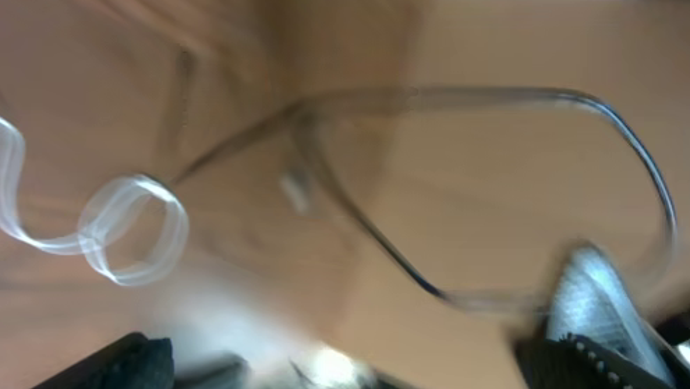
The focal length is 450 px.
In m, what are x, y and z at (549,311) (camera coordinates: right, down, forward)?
(0.110, 0.063, 0.238)

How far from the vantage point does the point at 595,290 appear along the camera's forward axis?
23.5 cm

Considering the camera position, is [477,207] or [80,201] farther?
[477,207]

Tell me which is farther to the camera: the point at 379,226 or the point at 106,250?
the point at 379,226

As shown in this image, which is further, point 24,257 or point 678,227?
point 678,227

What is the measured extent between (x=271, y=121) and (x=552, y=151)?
0.509 metres

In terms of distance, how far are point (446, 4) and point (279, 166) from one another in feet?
1.735

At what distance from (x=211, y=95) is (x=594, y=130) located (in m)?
0.638

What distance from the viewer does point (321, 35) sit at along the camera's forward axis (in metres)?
0.663

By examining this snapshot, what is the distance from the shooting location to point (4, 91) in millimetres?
334

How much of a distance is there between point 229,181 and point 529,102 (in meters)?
0.570

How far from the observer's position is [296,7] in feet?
1.958

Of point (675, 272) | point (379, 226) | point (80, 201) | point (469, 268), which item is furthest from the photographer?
point (379, 226)

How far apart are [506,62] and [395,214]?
0.365 meters

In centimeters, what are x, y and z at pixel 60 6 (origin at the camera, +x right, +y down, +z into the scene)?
(-21.9, -14.5, 35.2)

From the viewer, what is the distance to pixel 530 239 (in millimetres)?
811

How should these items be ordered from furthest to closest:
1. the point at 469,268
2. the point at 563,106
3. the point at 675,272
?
the point at 469,268
the point at 563,106
the point at 675,272

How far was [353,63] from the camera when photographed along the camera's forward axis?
763mm

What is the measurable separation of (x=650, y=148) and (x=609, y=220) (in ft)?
0.441

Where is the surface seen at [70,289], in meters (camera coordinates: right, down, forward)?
(-0.250, 0.086, 0.415)

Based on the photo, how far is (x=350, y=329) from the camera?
970 millimetres

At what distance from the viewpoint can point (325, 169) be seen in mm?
767

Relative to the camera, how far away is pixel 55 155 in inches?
14.81
